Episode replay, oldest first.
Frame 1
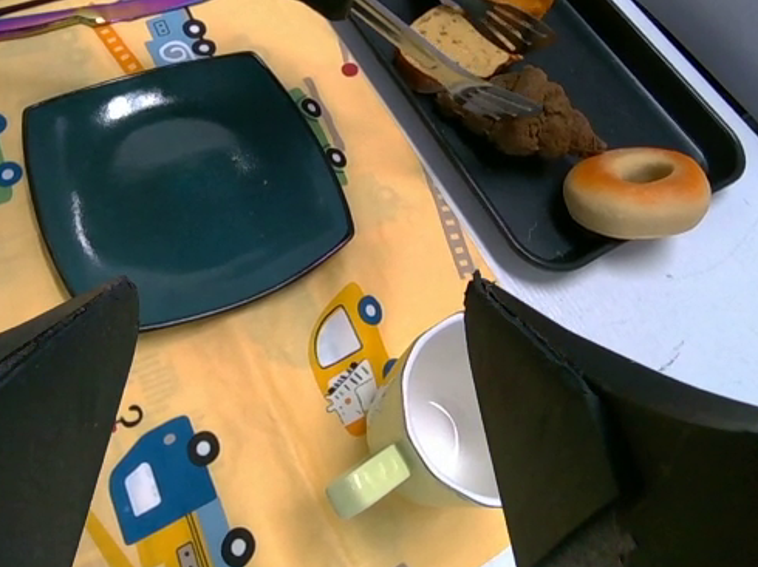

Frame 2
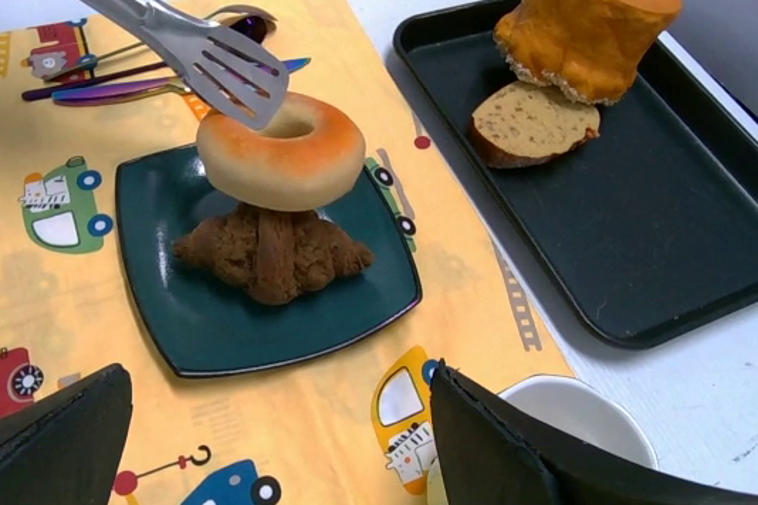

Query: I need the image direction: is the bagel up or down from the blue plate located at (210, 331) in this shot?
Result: up
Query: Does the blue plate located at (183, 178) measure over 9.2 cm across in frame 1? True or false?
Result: true
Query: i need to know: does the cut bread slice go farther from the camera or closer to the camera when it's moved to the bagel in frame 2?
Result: closer
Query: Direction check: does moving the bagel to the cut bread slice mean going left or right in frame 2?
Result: right
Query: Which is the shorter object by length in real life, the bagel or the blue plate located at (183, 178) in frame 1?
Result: the bagel
